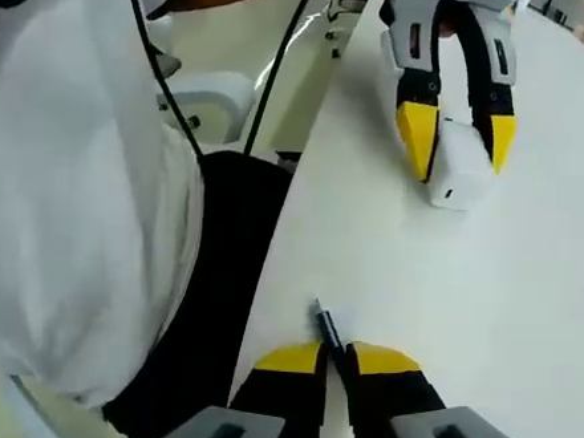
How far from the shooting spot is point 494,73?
0.13 metres

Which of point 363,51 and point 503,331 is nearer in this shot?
point 503,331

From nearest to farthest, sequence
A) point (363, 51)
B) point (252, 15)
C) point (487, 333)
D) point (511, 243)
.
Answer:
1. point (487, 333)
2. point (511, 243)
3. point (363, 51)
4. point (252, 15)

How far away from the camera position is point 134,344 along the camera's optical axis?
21.1cm

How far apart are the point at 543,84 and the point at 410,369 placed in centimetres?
46.6

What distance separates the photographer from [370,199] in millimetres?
164

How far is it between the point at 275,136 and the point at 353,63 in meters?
1.11

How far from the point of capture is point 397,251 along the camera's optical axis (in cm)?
14.5

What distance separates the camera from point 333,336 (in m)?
0.12

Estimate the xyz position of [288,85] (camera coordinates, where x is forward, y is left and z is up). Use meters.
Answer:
(1.554, 0.042, 0.801)

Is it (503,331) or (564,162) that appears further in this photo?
(564,162)

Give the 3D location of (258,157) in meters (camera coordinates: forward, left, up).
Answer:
(0.337, 0.043, 0.075)

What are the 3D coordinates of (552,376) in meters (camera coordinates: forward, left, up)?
(0.092, -0.152, -0.098)

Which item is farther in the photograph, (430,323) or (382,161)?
(382,161)

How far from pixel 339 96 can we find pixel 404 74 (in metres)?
0.08

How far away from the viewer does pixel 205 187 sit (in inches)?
12.61

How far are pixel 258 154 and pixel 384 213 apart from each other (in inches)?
8.81

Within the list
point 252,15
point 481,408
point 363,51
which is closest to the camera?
point 481,408

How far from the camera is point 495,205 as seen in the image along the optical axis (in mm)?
156

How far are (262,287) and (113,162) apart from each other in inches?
5.67

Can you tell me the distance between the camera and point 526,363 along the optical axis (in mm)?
101

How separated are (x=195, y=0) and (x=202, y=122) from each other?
4.017ft

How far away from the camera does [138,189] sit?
0.21 meters
